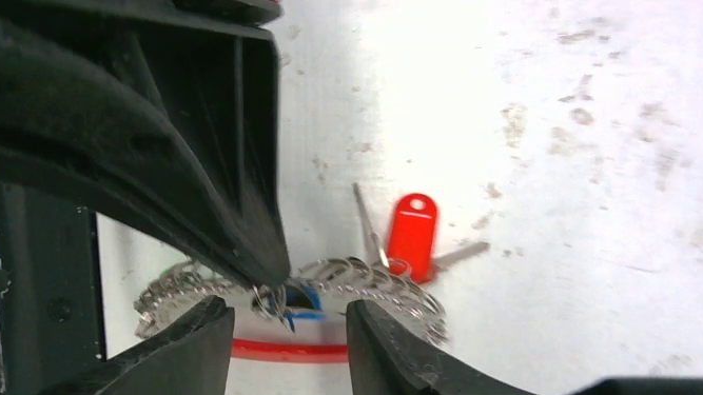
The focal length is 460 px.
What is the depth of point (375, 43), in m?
0.233
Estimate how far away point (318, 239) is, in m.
0.246
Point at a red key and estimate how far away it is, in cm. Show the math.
Pixel: (413, 226)
Endpoints: (389, 235), (434, 240)
Size in pixels = √((434 − 389)² + (240 − 235)²) = 45 px
Actual size ≈ 2.3 cm
Distance = focal length × actual size / size in pixels = 460 × 2.3 / 45 = 23.5 cm
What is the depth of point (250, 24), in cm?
12.5
